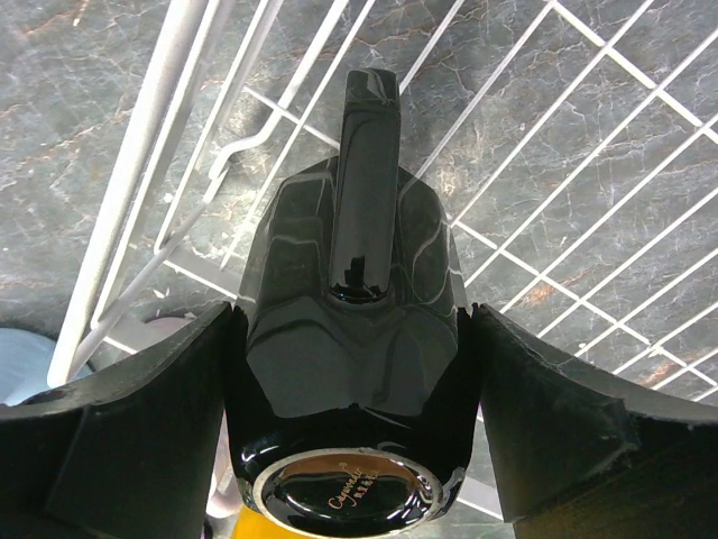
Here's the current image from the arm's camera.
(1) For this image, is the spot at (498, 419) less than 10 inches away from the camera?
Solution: yes
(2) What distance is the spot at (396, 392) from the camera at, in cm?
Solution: It's 9.7 centimeters away.
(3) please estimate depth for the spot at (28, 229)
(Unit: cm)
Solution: Maybe 27.4 centimeters.
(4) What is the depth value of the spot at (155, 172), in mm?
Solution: Somewhere near 128 millimeters.
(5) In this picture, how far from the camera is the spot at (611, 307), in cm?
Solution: It's 27.1 centimeters away.
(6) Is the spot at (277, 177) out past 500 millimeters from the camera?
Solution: no
